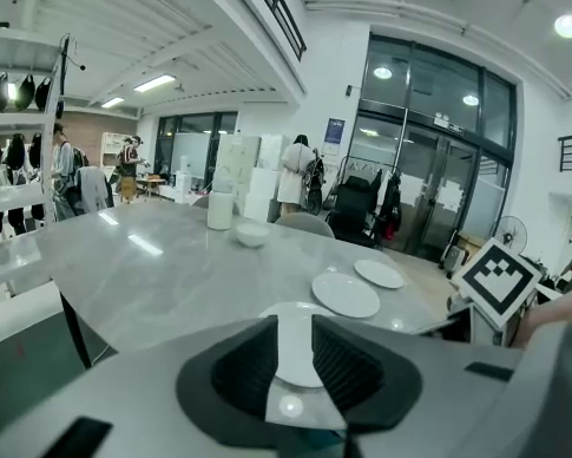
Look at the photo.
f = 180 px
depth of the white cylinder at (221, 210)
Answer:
Around 2 feet.
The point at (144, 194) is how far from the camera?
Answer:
The point at (144, 194) sits about 13 feet away.
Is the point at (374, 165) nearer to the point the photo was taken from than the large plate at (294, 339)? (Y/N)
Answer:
N.
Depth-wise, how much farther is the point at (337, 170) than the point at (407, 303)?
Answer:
The point at (337, 170) is farther by 8 feet.
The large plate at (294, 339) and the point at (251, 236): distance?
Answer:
I'd say 1 foot.
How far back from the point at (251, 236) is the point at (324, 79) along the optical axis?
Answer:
7 feet behind.
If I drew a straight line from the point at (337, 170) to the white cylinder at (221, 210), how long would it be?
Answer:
Best guess: 9 feet.
